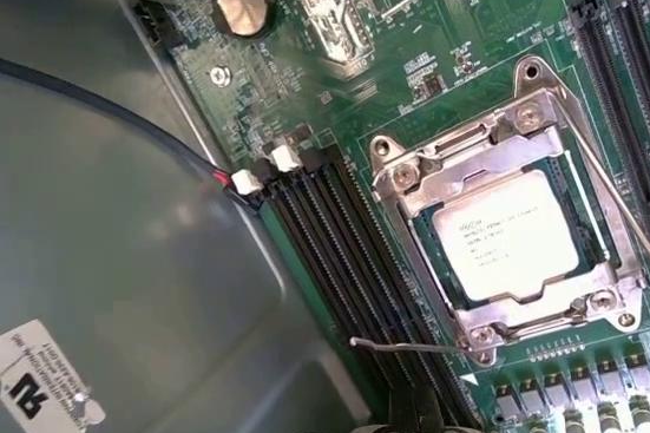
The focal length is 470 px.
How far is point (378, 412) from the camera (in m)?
0.227
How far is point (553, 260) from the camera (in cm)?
16.3
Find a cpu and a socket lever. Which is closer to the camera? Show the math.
Cpu: pixel (507, 234), depth ≈ 16.4 cm
Socket lever: pixel (401, 346), depth ≈ 20.2 cm
Compare the depths: 16.4 < 20.2
Closer: cpu
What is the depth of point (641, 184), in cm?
15.0
